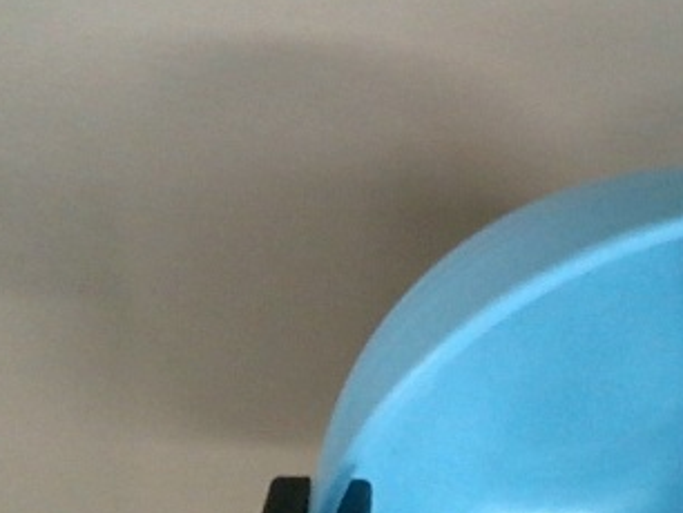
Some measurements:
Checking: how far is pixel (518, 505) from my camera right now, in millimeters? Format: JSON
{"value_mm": 193}

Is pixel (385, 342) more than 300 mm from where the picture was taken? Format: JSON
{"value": false}

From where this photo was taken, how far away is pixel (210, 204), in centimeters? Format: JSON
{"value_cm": 25.8}

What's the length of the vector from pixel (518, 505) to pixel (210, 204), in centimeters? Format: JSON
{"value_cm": 12.4}

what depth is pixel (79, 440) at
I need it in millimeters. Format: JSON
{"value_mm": 302}

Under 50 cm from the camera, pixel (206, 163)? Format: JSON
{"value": true}

